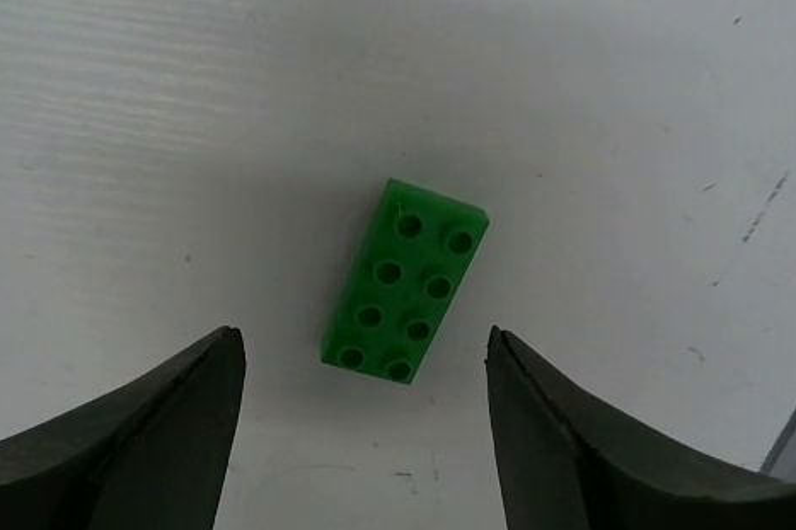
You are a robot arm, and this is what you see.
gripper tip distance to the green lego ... 5.5 cm
